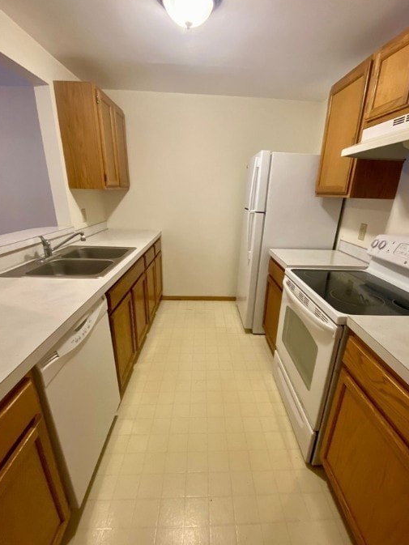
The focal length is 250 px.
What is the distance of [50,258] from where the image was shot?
5.80 ft

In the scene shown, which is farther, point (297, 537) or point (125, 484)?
point (125, 484)

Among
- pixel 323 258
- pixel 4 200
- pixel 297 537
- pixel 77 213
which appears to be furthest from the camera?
pixel 4 200

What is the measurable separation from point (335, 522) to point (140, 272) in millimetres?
1906

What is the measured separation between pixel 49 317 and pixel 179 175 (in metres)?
2.35

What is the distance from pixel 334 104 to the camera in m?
1.85

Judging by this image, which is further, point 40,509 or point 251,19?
point 251,19

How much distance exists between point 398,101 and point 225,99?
1863 millimetres

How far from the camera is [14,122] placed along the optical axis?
9.82 feet

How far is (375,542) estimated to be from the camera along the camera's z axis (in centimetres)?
80

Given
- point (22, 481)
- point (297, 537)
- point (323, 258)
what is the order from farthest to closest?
point (323, 258), point (297, 537), point (22, 481)

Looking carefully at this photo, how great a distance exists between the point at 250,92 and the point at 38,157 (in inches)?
97.6

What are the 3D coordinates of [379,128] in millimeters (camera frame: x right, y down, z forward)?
(934, -761, 1341)

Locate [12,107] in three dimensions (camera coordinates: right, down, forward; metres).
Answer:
(-2.09, -1.80, 2.96)

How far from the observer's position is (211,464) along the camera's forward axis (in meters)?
1.30

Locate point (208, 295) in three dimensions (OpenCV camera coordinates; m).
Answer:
(0.06, 0.33, 3.31)

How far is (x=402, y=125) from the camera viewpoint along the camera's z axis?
118 centimetres

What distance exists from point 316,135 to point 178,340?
2606 mm

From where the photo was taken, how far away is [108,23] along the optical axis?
1592 millimetres

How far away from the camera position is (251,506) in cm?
112

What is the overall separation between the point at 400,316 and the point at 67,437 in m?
1.42

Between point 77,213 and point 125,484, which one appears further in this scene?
point 77,213

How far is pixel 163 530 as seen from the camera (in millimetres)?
1042
